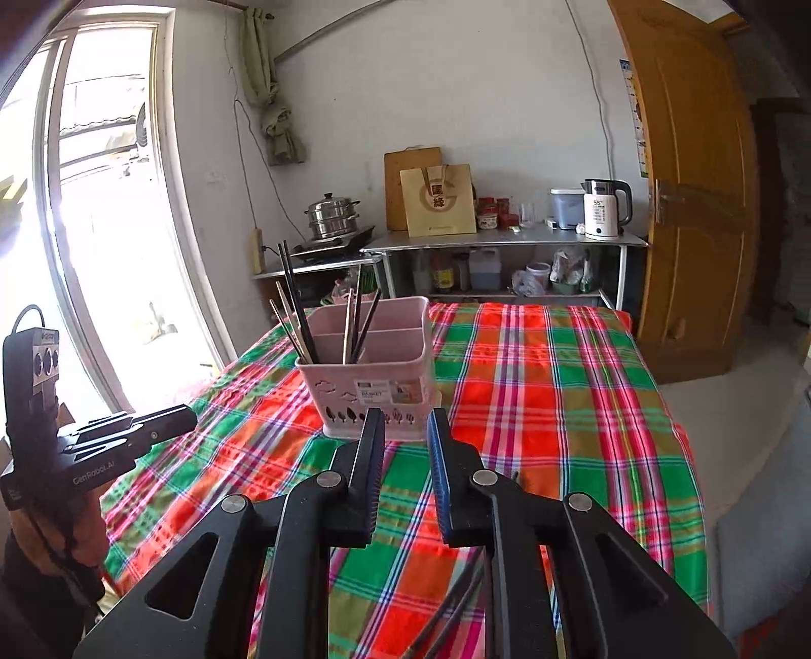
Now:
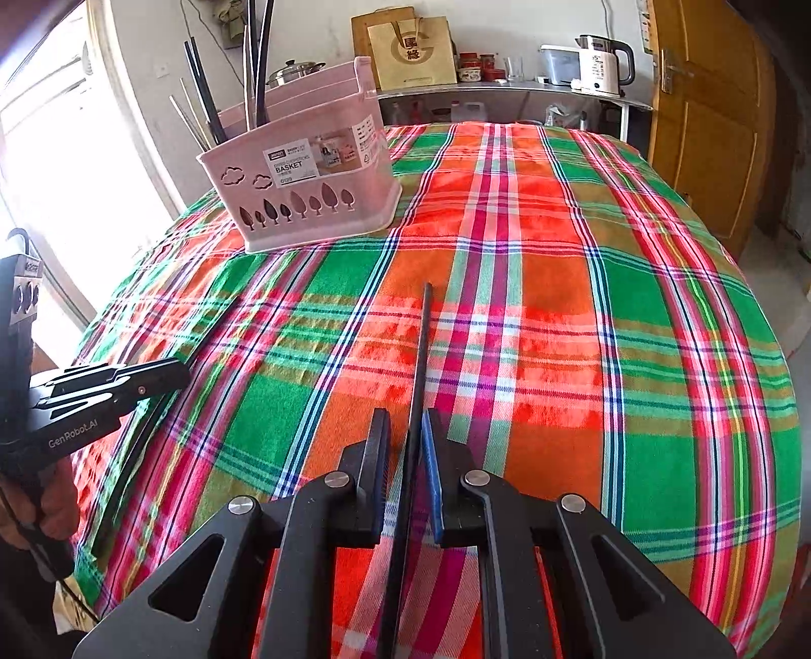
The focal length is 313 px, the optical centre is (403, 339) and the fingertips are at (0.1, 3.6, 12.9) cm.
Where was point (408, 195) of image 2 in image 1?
[446, 404]
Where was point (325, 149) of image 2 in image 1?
[399, 389]
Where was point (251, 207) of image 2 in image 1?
[336, 408]
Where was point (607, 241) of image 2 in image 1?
[576, 450]
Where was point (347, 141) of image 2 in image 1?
[415, 387]
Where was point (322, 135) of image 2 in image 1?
[399, 380]
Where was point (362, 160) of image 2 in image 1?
[423, 397]
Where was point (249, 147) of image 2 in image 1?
[342, 374]
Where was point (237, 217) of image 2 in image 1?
[323, 410]
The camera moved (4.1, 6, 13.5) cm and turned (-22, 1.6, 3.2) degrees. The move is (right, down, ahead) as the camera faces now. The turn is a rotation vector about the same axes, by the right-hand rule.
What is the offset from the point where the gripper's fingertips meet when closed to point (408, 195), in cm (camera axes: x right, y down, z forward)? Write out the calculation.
Same point in image 1: (446, 404)
Lens distortion: too large to triangulate
Depth ≈ 26.4 cm
Right of the camera ≈ 0.5 cm
Down from the camera ≈ -13.2 cm
From the fingertips = (right, down, depth) - fingertips = (0.5, -13.2, 26.4) - (0.1, 3.6, 12.9) = (0.4, -16.8, 13.5) cm
Between the fingers? no
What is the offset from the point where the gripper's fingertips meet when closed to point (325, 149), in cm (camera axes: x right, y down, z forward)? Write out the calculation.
Same point in image 1: (399, 389)
Lens distortion: too large to triangulate
Depth ≈ 18.3 cm
Right of the camera ≈ -5.4 cm
Down from the camera ≈ -13.2 cm
From the fingertips = (right, down, depth) - fingertips = (-5.4, -13.2, 18.3) - (0.1, 3.6, 12.9) = (-5.5, -16.8, 5.4) cm
Between the fingers? no
